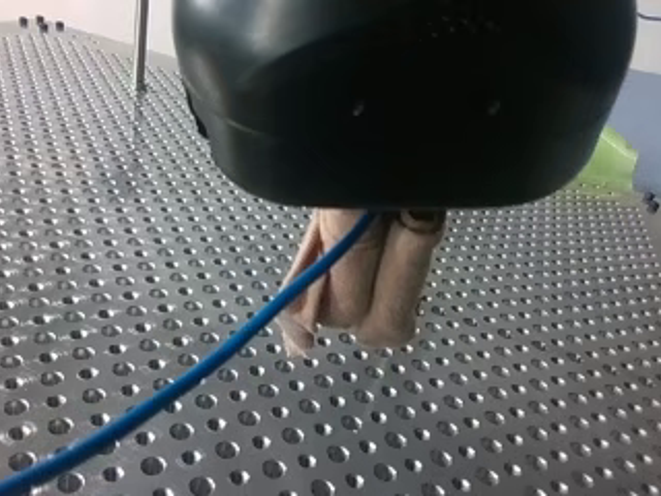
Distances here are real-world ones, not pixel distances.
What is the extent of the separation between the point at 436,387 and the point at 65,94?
464mm

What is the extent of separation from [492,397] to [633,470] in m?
0.068

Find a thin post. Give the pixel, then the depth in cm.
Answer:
[139,48], 63.6 cm

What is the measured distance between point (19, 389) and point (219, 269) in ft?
0.447

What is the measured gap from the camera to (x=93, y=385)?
262 millimetres

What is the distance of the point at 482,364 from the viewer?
332mm

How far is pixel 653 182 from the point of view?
745 millimetres

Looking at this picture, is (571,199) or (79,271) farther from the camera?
(571,199)

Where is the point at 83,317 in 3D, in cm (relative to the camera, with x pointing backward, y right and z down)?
(-30.4, -11.9, 3.4)

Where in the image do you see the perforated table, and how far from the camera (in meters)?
[44, 207], 0.390 meters

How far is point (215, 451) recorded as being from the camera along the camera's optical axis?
243mm

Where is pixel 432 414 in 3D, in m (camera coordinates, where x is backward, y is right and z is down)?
(-0.288, 0.047, 0.077)

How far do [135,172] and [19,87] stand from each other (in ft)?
0.657

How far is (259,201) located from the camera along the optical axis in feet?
1.524

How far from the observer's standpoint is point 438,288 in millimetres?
399

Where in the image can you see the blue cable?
(199,373)

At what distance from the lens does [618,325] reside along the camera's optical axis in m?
0.404

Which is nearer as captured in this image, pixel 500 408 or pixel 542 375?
pixel 500 408

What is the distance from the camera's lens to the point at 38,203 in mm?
394

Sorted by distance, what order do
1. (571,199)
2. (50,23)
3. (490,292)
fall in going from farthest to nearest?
(50,23) > (571,199) > (490,292)
